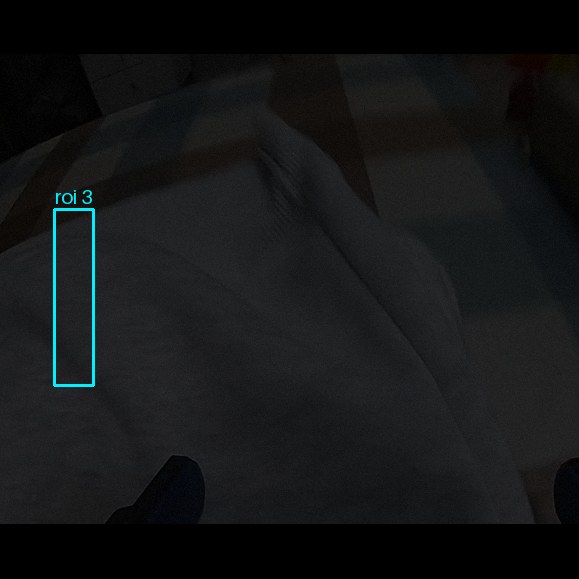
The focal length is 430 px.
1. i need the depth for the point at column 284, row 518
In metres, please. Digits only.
0.095
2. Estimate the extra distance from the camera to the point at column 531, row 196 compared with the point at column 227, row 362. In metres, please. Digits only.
0.073
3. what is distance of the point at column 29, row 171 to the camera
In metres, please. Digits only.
0.375
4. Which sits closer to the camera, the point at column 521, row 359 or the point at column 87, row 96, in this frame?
point at column 521, row 359
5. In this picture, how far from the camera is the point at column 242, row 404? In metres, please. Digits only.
0.109
